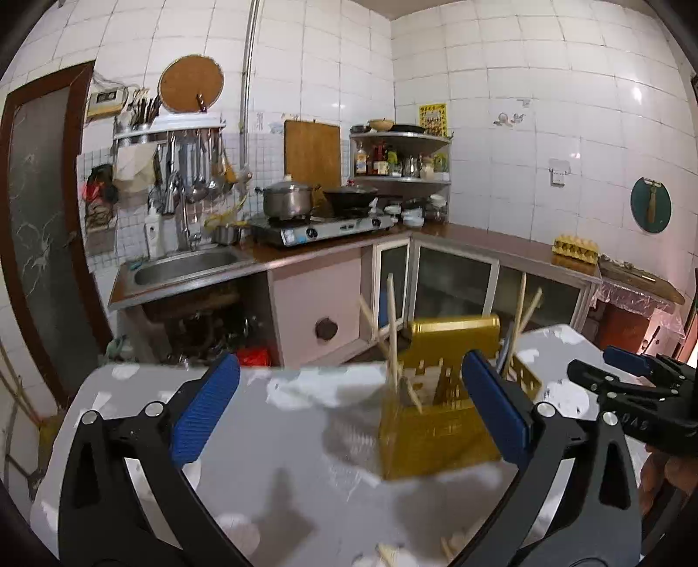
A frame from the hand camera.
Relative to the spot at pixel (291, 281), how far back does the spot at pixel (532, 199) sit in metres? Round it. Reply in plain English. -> Just about 0.3 metres.
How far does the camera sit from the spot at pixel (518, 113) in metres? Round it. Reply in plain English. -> Close to 1.3 metres.
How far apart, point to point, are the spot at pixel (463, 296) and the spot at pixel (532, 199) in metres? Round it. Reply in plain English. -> My estimate is 0.8 metres.
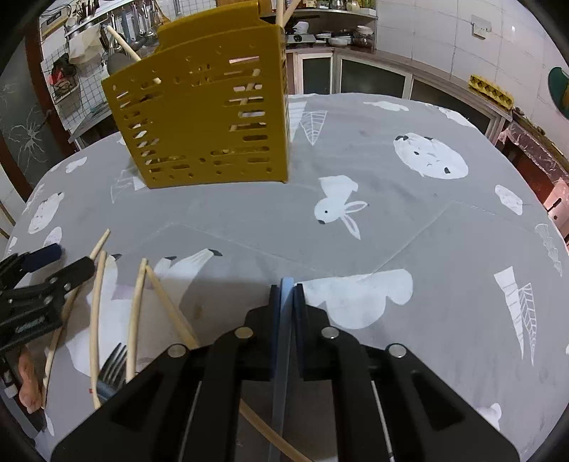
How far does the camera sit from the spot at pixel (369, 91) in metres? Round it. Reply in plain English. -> Close to 1.1 metres.
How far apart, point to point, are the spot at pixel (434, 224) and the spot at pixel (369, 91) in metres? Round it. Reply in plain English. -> My estimate is 1.3 metres.
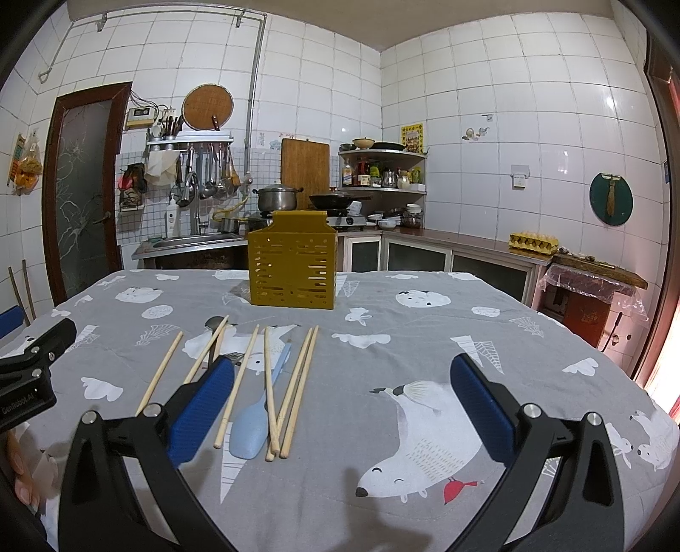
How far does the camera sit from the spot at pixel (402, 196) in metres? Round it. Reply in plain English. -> Close to 2.2 metres.
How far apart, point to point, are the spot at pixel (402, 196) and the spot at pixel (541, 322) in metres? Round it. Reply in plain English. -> My estimate is 2.0 metres.
